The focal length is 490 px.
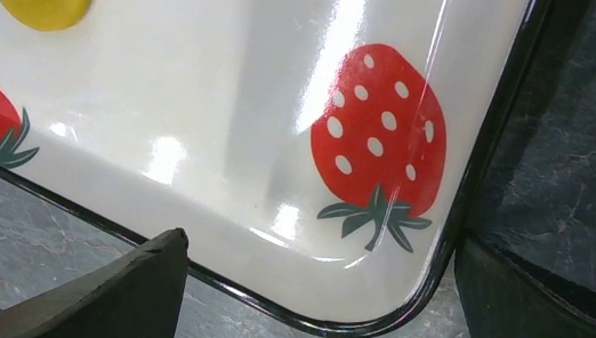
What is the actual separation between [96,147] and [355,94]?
0.384 feet

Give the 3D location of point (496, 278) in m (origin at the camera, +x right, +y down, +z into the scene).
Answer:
(0.046, 0.025, 0.111)

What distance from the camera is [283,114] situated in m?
0.157

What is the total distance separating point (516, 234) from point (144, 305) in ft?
0.339

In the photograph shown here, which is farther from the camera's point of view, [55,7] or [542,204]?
[55,7]

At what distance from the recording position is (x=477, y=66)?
0.119 meters

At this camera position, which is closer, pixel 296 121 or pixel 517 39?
pixel 517 39

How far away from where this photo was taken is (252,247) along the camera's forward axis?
0.184m

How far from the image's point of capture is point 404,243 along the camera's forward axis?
0.146m

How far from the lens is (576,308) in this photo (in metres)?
0.082

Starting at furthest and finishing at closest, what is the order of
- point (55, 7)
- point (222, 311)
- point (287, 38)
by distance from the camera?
point (222, 311), point (55, 7), point (287, 38)

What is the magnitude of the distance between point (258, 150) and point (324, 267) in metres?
0.047

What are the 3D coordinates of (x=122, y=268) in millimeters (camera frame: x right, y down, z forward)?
(-38, 22, 109)

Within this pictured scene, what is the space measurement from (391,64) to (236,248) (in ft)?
0.302

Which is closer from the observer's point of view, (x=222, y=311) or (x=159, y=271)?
(x=159, y=271)

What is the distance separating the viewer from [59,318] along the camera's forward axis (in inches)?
3.26

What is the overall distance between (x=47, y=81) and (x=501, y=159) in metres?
0.173

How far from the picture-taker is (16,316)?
8.5 centimetres

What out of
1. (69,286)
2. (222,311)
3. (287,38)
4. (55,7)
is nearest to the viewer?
(69,286)

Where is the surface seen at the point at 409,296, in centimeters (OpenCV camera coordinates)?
(3.4, 3.8, 14.5)

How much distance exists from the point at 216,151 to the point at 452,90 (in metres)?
0.086

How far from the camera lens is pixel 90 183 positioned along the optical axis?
0.208 metres

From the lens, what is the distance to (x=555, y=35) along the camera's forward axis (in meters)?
0.116
